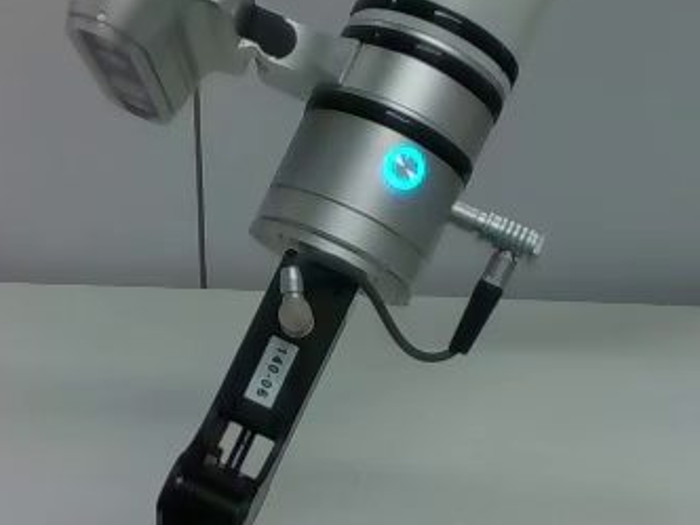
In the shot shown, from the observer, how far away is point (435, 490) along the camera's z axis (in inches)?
20.89

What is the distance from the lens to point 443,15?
1.215 ft

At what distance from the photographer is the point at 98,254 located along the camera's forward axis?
0.786m

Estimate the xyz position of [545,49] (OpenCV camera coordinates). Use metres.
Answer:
(0.103, -0.113, 0.712)

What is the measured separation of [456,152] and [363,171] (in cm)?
2.8

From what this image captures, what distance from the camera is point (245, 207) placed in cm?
76.6

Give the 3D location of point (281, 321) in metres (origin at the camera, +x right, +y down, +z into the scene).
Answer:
(-0.019, 0.017, 0.365)

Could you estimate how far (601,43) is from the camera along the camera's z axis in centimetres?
71.0

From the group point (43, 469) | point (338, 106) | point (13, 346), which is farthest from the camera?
point (13, 346)

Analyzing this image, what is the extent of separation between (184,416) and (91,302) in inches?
6.92

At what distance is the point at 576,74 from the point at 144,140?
24.7 cm

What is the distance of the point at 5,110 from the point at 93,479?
0.305 metres

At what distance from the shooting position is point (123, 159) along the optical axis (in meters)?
0.764

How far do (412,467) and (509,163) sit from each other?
0.244m

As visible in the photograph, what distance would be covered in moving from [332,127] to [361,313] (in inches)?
14.41

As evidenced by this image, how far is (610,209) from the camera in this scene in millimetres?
739

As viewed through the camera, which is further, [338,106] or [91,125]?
[91,125]

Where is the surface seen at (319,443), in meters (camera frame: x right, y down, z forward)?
(-0.013, 0.081, 0.571)

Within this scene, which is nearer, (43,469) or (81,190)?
(43,469)

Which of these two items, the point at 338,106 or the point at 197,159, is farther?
the point at 197,159

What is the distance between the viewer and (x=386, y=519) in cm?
50.7

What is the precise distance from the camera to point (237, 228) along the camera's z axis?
0.771 meters

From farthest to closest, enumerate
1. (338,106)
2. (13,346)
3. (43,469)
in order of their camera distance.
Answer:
(13,346)
(43,469)
(338,106)
